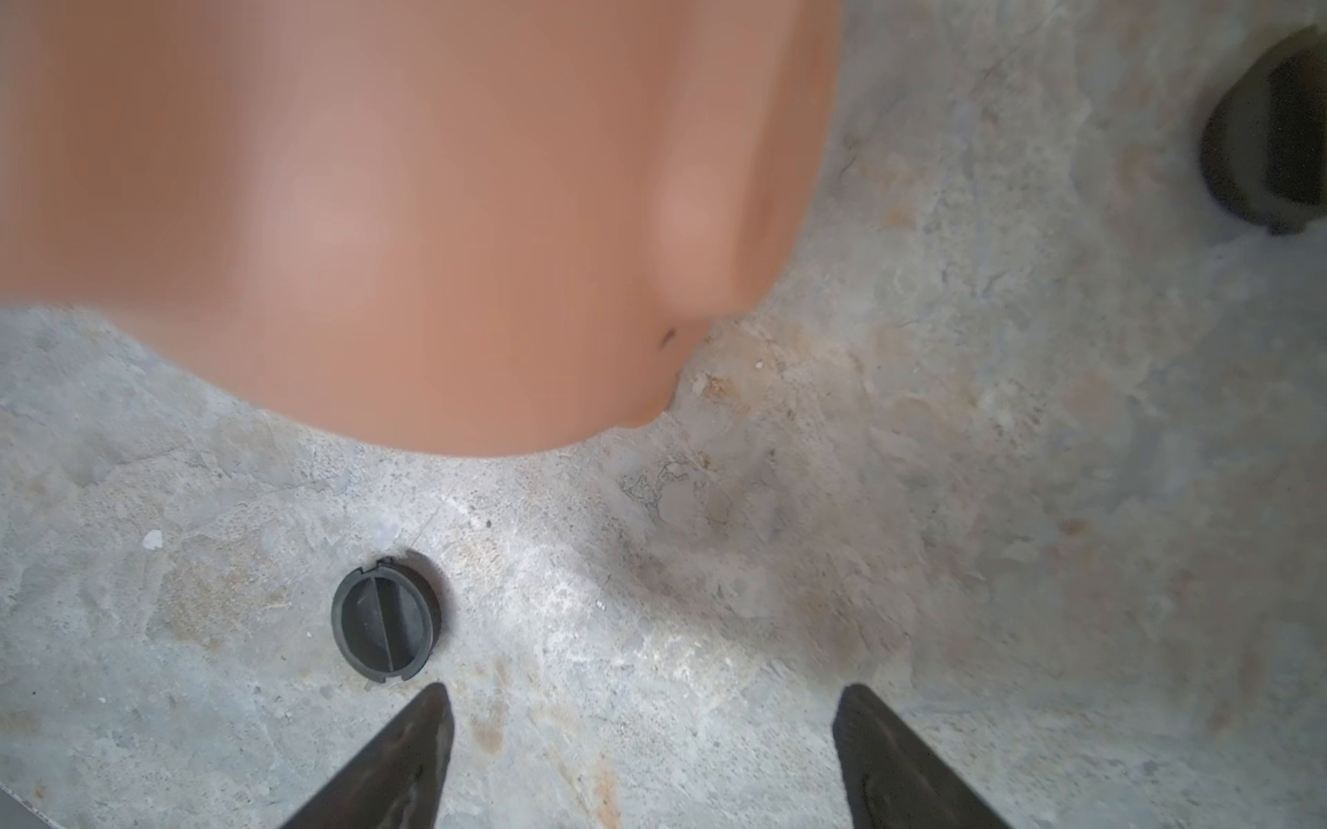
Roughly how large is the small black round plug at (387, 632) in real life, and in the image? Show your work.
Real size ≈ 3.4 cm
Edges: (380, 561), (392, 678)
Size in the image = √((392 − 380)² + (678 − 561)²) = 118 px
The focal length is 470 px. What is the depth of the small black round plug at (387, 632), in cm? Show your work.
Distance = focal length × real size ÷ size in the image = 470 × 3.4 ÷ 118 = 13.5 cm
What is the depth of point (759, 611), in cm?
13.0
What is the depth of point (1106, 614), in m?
0.115
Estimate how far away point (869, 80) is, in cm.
11.7
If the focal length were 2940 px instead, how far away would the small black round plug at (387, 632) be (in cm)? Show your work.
Distance = focal length × real size ÷ size in the image = 2940 × 3.4 ÷ 118 = 84.7 cm
